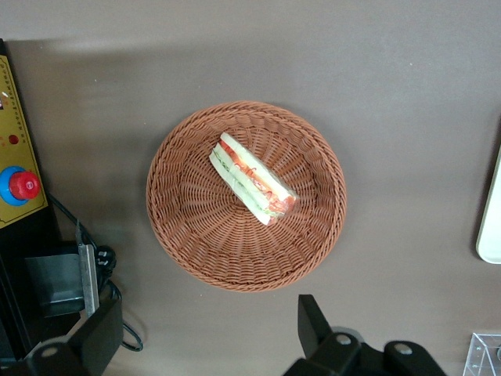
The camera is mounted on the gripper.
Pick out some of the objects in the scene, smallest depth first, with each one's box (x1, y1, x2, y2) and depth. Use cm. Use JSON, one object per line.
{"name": "wrapped sandwich", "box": [209, 132, 298, 226], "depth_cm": 36.3}
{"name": "yellow black control box", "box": [0, 55, 48, 229], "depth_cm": 44.6}
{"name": "brown wicker basket", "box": [146, 101, 346, 291], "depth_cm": 49.5}

